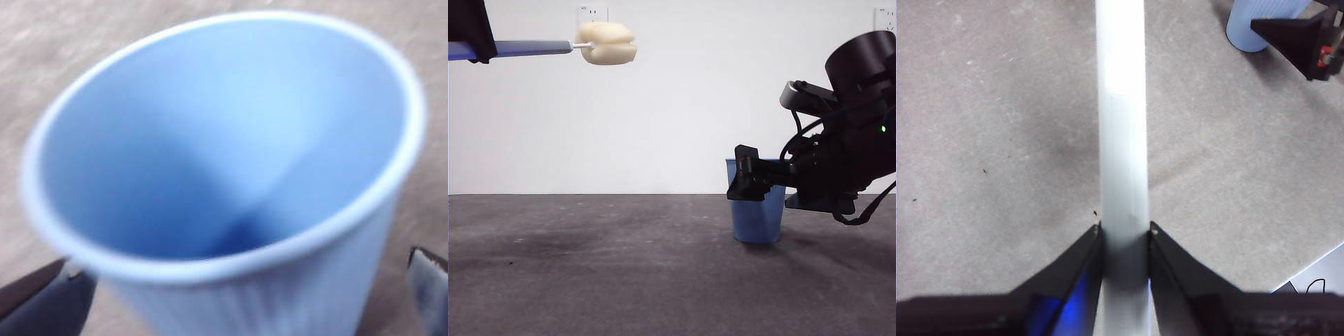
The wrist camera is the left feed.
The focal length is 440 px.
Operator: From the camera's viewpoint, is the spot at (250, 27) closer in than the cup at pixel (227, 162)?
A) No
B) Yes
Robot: B
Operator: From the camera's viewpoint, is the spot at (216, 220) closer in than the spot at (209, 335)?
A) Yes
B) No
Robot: B
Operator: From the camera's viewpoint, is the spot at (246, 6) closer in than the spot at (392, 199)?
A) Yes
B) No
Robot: B
